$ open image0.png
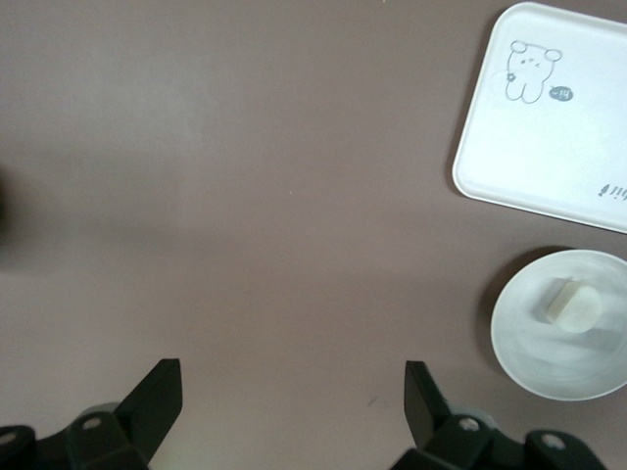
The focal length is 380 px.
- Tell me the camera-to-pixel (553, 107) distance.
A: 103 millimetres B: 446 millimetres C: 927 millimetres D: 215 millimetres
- B: 446 millimetres
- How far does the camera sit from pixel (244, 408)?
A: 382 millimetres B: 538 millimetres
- B: 538 millimetres
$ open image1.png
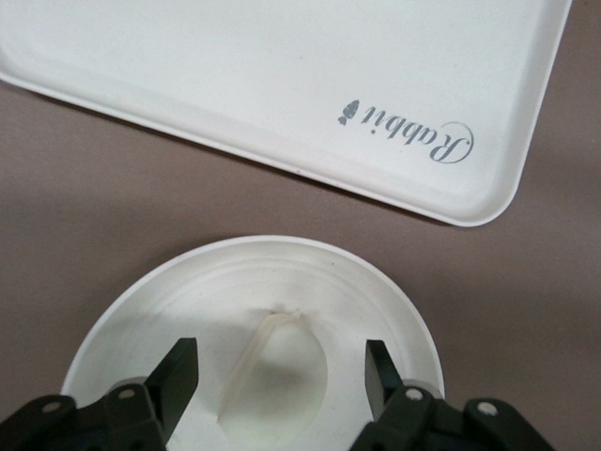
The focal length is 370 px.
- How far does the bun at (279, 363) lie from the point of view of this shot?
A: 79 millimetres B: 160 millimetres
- B: 160 millimetres
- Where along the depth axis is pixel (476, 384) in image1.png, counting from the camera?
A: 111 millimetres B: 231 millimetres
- B: 231 millimetres
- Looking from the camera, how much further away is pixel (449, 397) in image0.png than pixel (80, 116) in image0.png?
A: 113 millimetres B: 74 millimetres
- B: 74 millimetres
